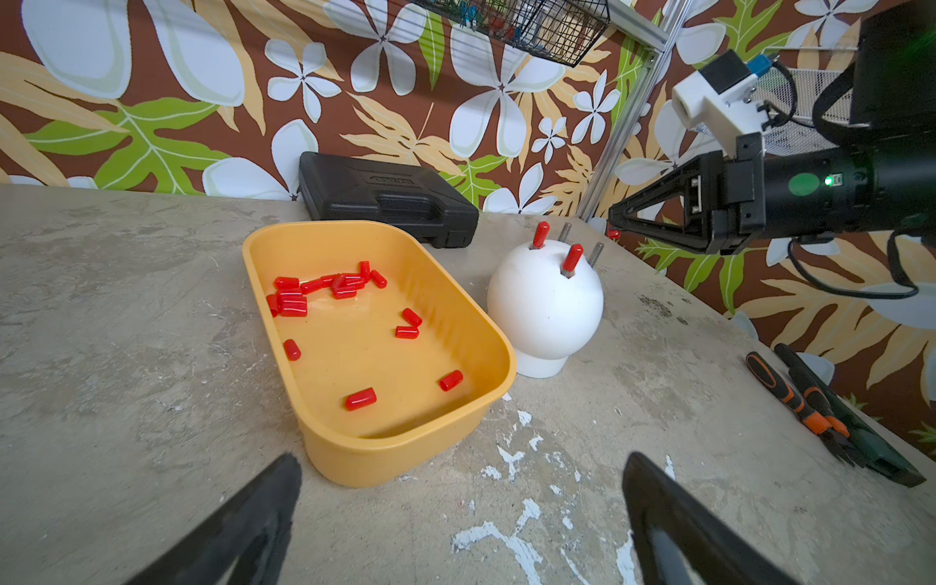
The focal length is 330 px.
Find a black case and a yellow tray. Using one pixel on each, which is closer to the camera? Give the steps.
Black case: at (401, 196), depth ≈ 46.9 cm
Yellow tray: at (365, 445), depth ≈ 17.1 cm
Compare the depths: 17.1 < 46.9
Closer: yellow tray
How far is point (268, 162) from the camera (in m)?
0.497
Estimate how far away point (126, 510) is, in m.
0.176
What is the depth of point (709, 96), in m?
0.263
